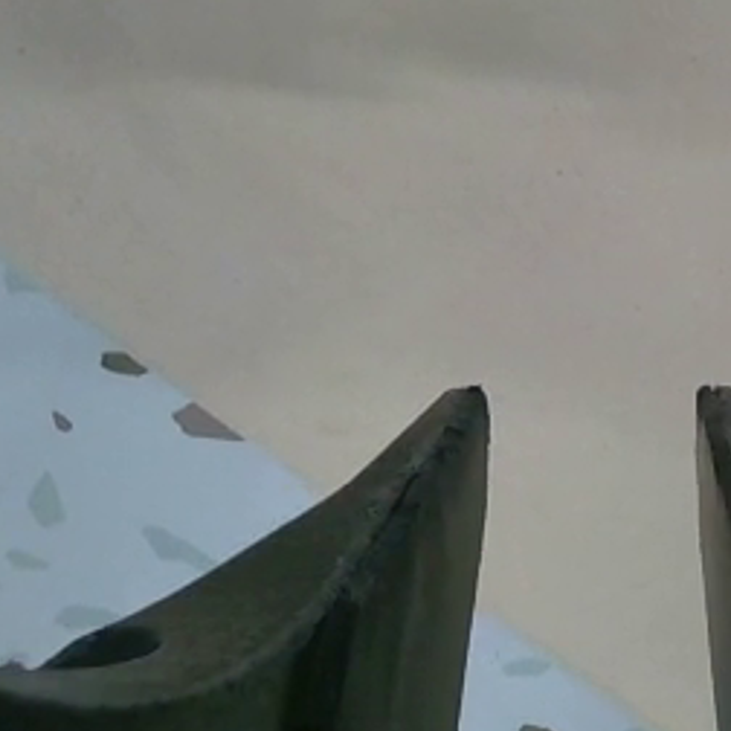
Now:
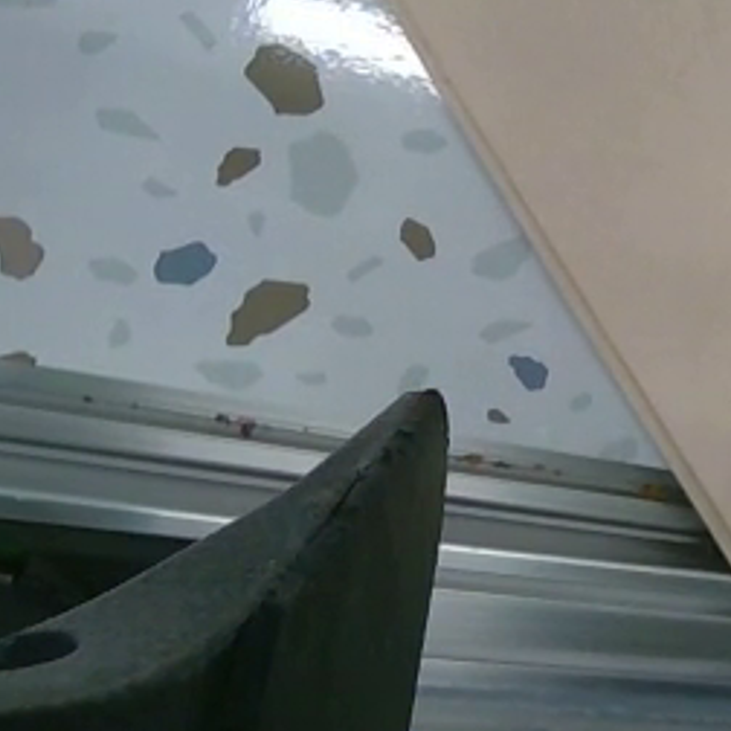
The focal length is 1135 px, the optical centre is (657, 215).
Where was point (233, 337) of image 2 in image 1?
out of view
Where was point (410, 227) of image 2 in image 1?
out of view
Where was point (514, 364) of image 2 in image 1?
out of view
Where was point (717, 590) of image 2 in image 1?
out of view
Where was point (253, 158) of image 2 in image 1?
hidden
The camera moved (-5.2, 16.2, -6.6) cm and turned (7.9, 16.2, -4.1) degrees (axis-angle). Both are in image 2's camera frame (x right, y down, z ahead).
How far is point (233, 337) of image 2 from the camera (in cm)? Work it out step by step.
Same point in image 1: out of view, so can't triangulate
Estimated depth ≈ 31.1 cm
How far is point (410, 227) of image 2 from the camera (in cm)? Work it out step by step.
Same point in image 1: out of view, so can't triangulate
Estimated depth ≈ 31.4 cm
